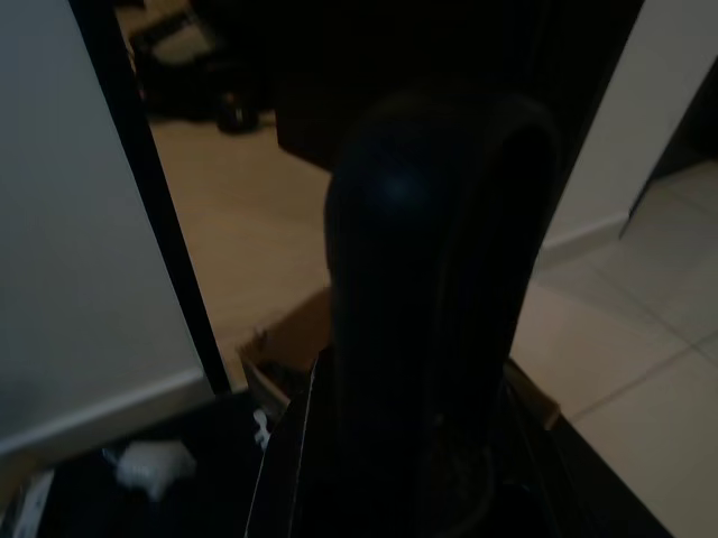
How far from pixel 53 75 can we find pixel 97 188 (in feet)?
0.387

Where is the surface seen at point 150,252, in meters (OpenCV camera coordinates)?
(-0.254, -0.021, 0.560)

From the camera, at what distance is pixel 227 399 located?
77.6 centimetres

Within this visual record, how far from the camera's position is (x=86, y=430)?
678 millimetres

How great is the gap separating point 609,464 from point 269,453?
846 millimetres

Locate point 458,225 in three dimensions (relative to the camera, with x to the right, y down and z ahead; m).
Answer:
(0.012, -0.005, 0.055)

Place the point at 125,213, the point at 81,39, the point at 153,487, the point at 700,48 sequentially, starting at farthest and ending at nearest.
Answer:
1. the point at 700,48
2. the point at 153,487
3. the point at 125,213
4. the point at 81,39

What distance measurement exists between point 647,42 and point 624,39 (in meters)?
0.068

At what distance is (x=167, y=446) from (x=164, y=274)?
266 mm

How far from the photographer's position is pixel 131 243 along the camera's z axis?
54.0 centimetres

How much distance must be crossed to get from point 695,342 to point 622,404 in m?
0.250

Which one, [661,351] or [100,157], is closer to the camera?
[100,157]

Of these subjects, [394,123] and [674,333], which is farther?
[674,333]

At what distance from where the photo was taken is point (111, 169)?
18.73 inches

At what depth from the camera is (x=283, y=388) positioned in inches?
28.35

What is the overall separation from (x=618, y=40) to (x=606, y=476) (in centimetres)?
70.1

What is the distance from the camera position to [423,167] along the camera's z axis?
0.053m

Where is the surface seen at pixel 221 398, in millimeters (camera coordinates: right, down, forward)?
(-230, 219, 777)

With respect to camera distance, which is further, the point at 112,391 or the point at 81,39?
the point at 112,391

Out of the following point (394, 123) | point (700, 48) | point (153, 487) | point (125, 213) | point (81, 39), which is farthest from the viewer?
point (700, 48)

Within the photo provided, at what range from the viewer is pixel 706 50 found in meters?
0.839

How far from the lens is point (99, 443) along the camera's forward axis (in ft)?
2.314

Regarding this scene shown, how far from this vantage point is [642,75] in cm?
80.4
